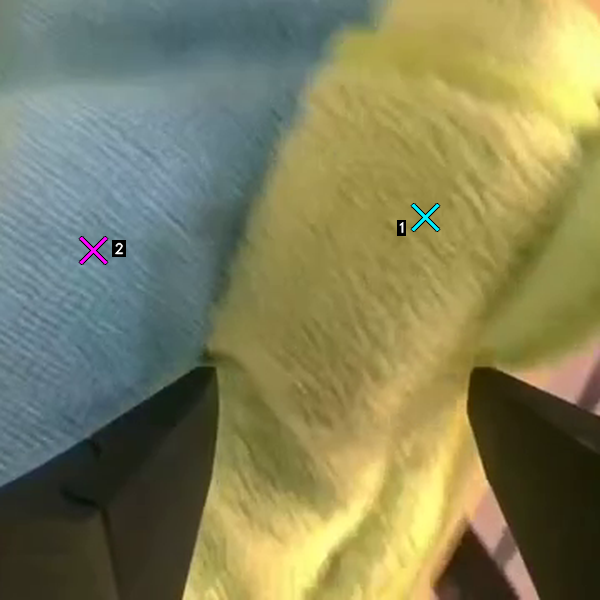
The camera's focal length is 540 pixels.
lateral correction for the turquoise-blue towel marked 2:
Left
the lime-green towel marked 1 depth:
0.100 metres
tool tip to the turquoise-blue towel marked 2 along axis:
0.006 metres
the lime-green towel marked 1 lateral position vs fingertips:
Right 0.011 metres
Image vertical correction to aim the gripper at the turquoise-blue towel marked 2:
Up
